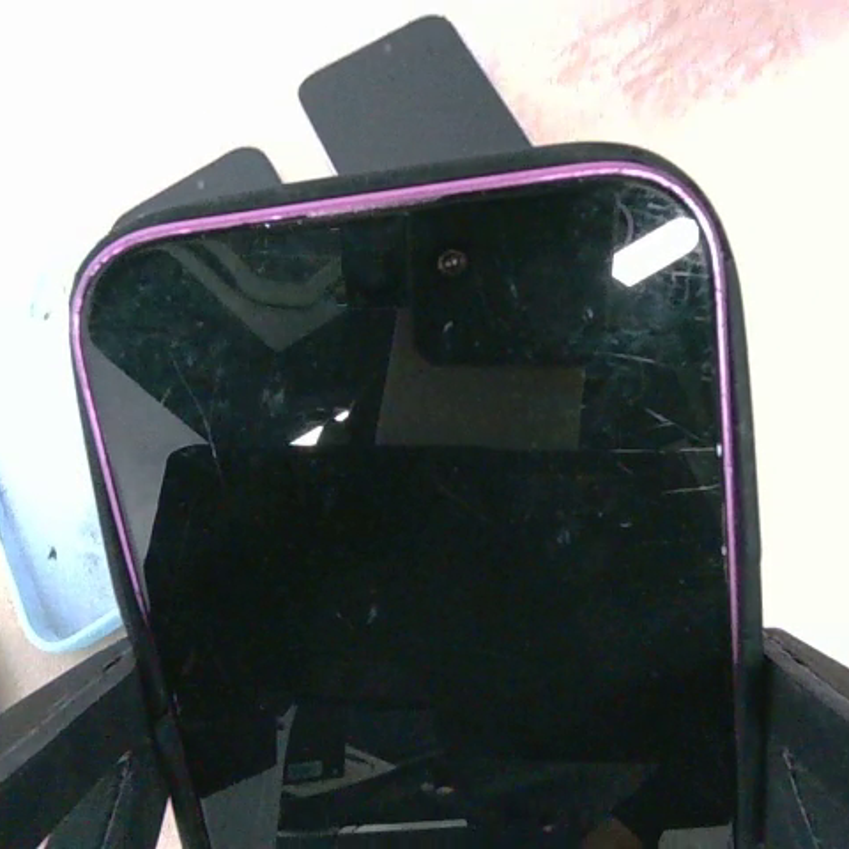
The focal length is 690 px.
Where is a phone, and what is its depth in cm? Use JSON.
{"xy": [418, 416], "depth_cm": 7.7}
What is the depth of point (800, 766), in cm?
8.2
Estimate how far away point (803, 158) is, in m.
0.25
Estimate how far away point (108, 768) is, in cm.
8.1
